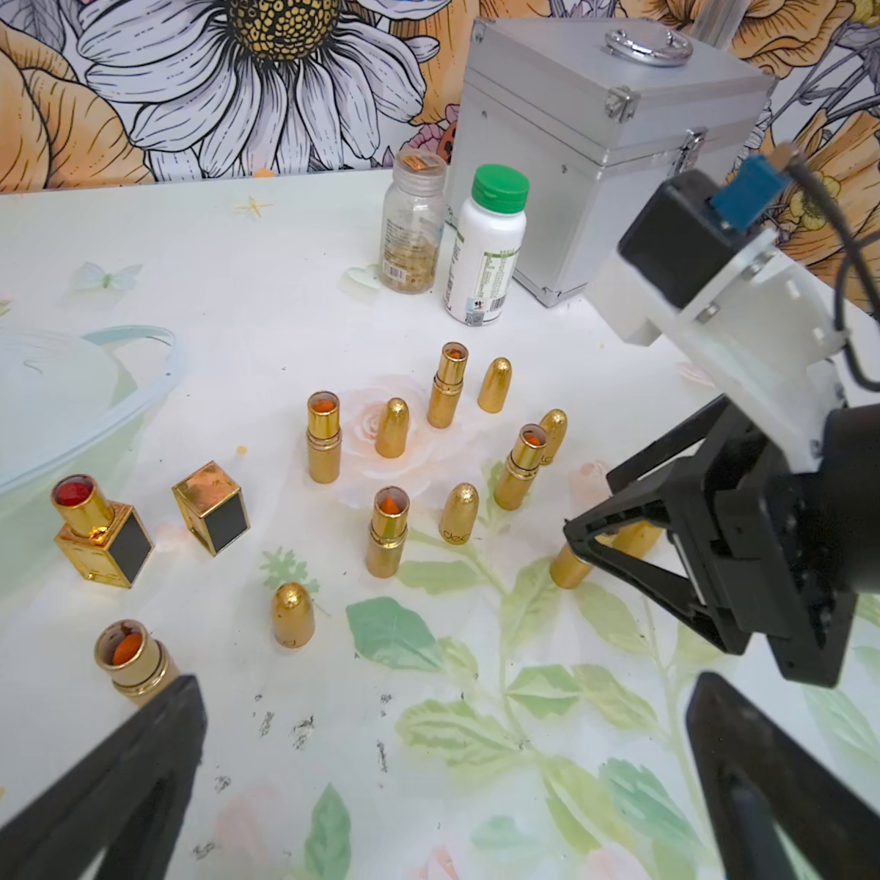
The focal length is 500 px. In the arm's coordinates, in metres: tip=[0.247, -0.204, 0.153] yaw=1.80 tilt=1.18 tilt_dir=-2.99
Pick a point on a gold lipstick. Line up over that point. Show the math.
Gold lipstick: at (103, 539)
Spot straight below the gripper: (391, 795)
Offset right in the image ≈ -0.136 m
Offset up in the image ≈ 0.083 m
Image right, in the arm's axes = (cos(yaw), sin(yaw)) = (cos(1.80), sin(1.80)) = (-0.227, 0.974)
Image up, in the arm's axes = (-sin(yaw), cos(yaw)) = (-0.974, -0.227)
Move = offset right × image right + offset up × image up = -0.136 × (-0.227, 0.974) + 0.083 × (-0.974, -0.227) = (-0.050, -0.151) m
New position = tip + move = (0.247, -0.204) + (-0.050, -0.151) = (0.197, -0.355) m
Distance to move = √((-0.050)² + (-0.151)²) = 0.159 m
Lined up already (within 0.02 m)? 0.159 ≥ 0.02, so no
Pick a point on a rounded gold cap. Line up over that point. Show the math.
Rounded gold cap: at (499, 374)
Spot straight below the gripper: (391, 795)
Offset right in the image ≈ 0.055 m
Offset up in the image ≈ 0.221 m
Image right, in the arm's axes = (cos(yaw), sin(yaw)) = (cos(1.80), sin(1.80)) = (-0.227, 0.974)
Image up, in the arm's axes = (-sin(yaw), cos(yaw)) = (-0.974, -0.227)
Move = offset right × image right + offset up × image up = 0.055 × (-0.227, 0.974) + 0.221 × (-0.974, -0.227) = (-0.228, 0.003) m
New position = tip + move = (0.247, -0.204) + (-0.228, 0.003) = (0.019, -0.201) m
Distance to move = √((-0.228)² + 0.003²) = 0.228 m
Lined up already (within 0.02 m)? 0.228 ≥ 0.02, so no
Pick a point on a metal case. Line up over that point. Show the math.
Metal case: at (596, 120)
Spot straight below the gripper: (391, 795)
Offset right in the image ≈ 0.109 m
Offset up in the image ≈ 0.360 m
Image right, in the arm's axes = (cos(yaw), sin(yaw)) = (cos(1.80), sin(1.80)) = (-0.227, 0.974)
Image up, in the arm's axes = (-sin(yaw), cos(yaw)) = (-0.974, -0.227)
Move = offset right × image right + offset up × image up = 0.109 × (-0.227, 0.974) + 0.360 × (-0.974, -0.227) = (-0.375, 0.024) m
New position = tip + move = (0.247, -0.204) + (-0.375, 0.024) = (-0.128, -0.180) m
Distance to move = √((-0.375)² + 0.024²) = 0.376 m
Lined up already (within 0.02 m)? 0.376 ≥ 0.02, so no
